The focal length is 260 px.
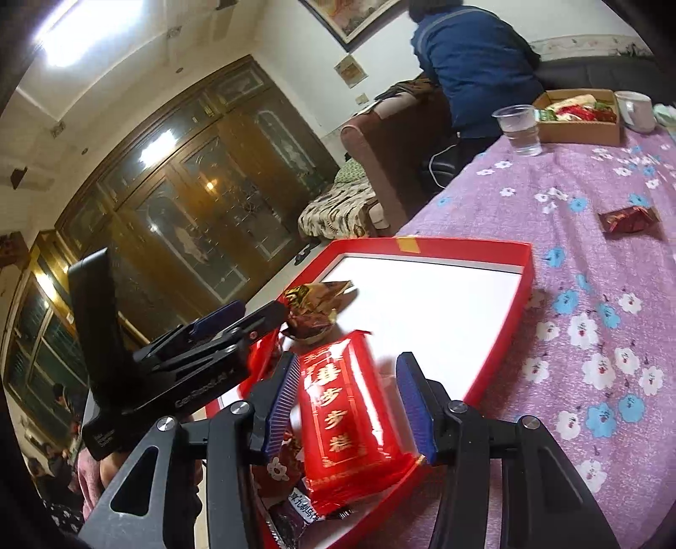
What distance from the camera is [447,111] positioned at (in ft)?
3.820

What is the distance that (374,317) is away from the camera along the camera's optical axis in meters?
0.227

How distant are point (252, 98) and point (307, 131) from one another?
85.3cm

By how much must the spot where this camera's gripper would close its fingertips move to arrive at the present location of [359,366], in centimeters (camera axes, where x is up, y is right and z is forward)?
(-0.7, 0.7, 1.7)

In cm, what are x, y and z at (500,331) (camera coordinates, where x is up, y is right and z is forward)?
(-2.1, 8.1, 11.7)

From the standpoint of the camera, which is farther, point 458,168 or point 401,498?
point 458,168

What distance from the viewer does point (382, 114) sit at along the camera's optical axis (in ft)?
3.488

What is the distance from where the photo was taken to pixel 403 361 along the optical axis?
0.353ft

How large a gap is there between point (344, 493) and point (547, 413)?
114mm

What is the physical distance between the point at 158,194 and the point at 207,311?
1501mm

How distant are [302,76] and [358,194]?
1.797 metres

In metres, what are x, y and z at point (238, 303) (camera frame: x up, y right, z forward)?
(-0.011, -0.100, 0.230)

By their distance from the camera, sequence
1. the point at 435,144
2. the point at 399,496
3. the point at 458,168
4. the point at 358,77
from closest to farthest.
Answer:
the point at 399,496
the point at 458,168
the point at 435,144
the point at 358,77

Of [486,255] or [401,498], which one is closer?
[401,498]

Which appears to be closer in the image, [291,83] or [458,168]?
[458,168]

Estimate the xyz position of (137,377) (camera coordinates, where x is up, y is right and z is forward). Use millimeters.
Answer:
(-46, -111, 101)

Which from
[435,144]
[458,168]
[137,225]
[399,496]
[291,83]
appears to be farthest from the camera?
[291,83]

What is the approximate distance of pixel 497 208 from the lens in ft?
0.807

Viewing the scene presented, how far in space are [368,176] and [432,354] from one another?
1.312 meters

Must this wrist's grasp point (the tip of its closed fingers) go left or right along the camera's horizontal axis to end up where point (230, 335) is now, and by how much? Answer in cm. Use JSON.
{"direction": "left", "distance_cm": 6.9}

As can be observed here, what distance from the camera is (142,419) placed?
0.086 meters

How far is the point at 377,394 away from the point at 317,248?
2.721 m

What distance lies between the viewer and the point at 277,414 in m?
0.080

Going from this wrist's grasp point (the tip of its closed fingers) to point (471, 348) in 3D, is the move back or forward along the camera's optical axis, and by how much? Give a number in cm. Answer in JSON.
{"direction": "forward", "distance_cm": 2.0}

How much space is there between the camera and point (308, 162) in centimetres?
292.9

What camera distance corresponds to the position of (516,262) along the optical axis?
6.09 inches

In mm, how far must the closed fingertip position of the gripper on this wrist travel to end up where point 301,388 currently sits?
41
